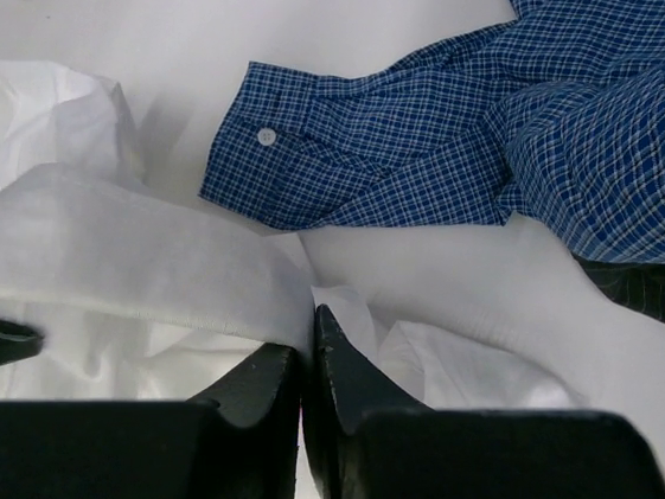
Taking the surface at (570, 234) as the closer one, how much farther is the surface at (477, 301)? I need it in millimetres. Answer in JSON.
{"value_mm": 103}
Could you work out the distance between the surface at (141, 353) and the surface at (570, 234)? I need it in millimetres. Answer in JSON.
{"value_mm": 190}
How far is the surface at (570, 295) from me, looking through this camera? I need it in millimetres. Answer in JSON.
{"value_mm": 312}
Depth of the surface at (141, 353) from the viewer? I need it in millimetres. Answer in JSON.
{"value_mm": 172}
